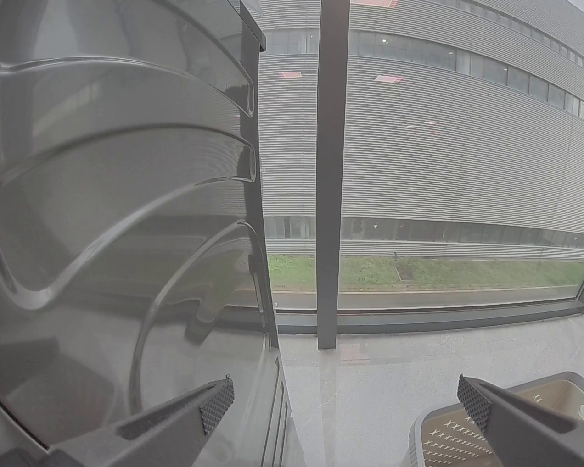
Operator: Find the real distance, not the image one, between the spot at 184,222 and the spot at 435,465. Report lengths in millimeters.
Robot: 661 mm
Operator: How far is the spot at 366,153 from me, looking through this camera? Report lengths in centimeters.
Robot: 71.5 cm
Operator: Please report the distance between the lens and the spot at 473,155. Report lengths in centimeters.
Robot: 64.9 cm
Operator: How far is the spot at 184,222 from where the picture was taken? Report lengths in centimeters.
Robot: 17.3 cm
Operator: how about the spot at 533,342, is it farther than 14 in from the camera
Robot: yep
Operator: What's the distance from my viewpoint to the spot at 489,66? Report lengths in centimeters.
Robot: 53.6 cm
